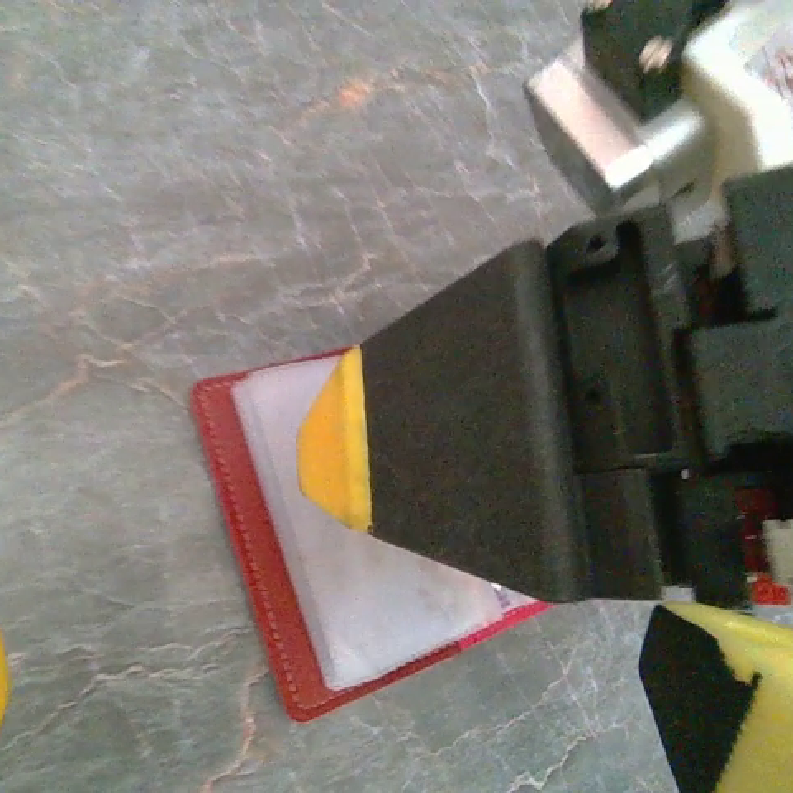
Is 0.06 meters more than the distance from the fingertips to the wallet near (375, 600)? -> no
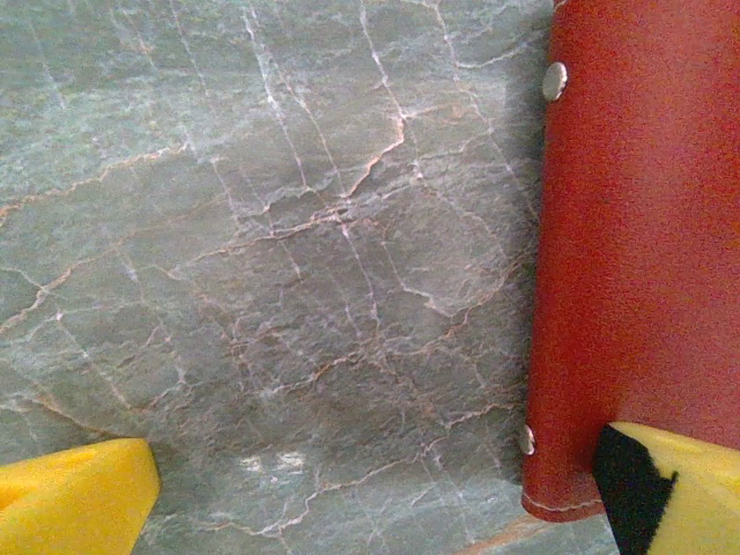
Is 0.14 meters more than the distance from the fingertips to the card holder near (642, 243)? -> yes
